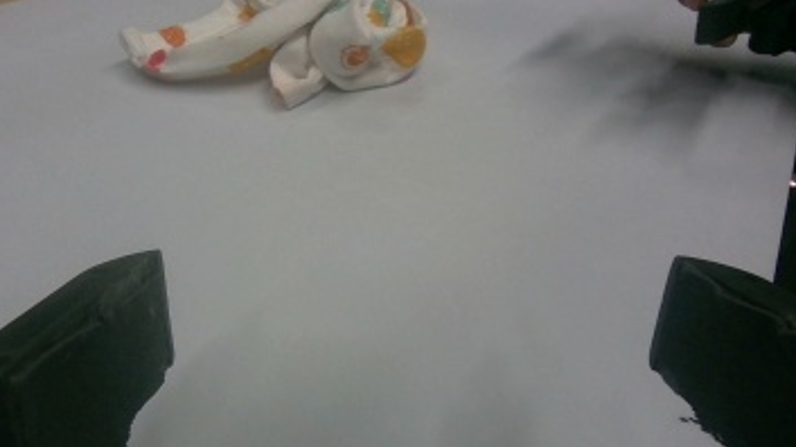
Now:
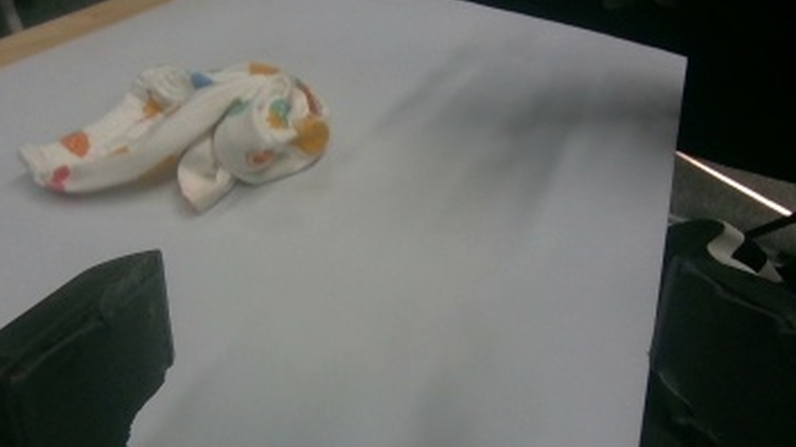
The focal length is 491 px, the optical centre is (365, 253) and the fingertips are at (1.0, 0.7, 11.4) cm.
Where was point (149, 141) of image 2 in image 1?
[245, 30]
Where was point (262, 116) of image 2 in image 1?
[363, 12]
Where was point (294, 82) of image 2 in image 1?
out of view
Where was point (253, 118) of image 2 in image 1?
[354, 13]
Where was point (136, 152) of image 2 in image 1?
[231, 39]
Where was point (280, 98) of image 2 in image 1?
out of view
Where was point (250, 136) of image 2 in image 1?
[349, 30]
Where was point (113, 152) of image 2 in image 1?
[209, 40]
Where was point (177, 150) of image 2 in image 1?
[271, 43]
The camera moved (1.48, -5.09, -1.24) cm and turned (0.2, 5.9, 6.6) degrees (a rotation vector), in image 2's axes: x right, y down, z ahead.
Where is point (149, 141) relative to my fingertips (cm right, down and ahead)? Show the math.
Match in image 1: (245, 30)
Lens distortion: small
Corrected for the turn = (245, 30) rotated by (-0.2, -5.9, -6.6) degrees = (164, 43)
Disparity in y = 43 - 141 = -98 px
Pixels from centre = 43 - 253 = -210 px
Depth = (focal length * move down - pixels from centre * move ahead) / disparity = (491 * (-5.09) - (-210) * (-1.24)) / (-98) = (-2499.19 - 260.4) / (-98) = -2759.59 / (-98) = 28.2 cm
Right of the camera = (x - centre x) * depth / focal length = (149 - 365) * 28.2 / 491 = -12.4 cm
Down from the camera = (y - centre y) * depth / focal length = (141 - 253) * 28.2 / 491 = -6.4 cm
Offset = (right, down, depth) - fingertips = (-12.4, -6.4, 28.2) - (1.0, 0.7, 11.4) = (-13.4, -7.1, 16.8) cm
Between the fingers? no
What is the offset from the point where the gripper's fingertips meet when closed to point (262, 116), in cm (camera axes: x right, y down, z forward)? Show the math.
Match in image 1: (363, 12)
Lens distortion: small
Corrected for the turn = (363, 12) rotated by (-0.2, -5.9, -6.6) degrees = (285, 17)
Disparity in y = 17 - 116 = -99 px
Pixels from centre = 17 - 253 = -236 px
Depth = (focal length * move down - pixels from centre * move ahead) / disparity = (491 * (-5.09) - (-236) * (-1.24)) / (-99) = (-2499.19 - 292.64) / (-99) = -2791.83 / (-99) = 28.2 cm
Right of the camera = (x - centre x) * depth / focal length = (262 - 365) * 28.2 / 491 = -5.9 cm
Down from the camera = (y - centre y) * depth / focal length = (116 - 253) * 28.2 / 491 = -7.9 cm
Offset = (right, down, depth) - fingertips = (-5.9, -7.9, 28.2) - (1.0, 0.7, 11.4) = (-6.9, -8.6, 16.8) cm
Between the fingers? no
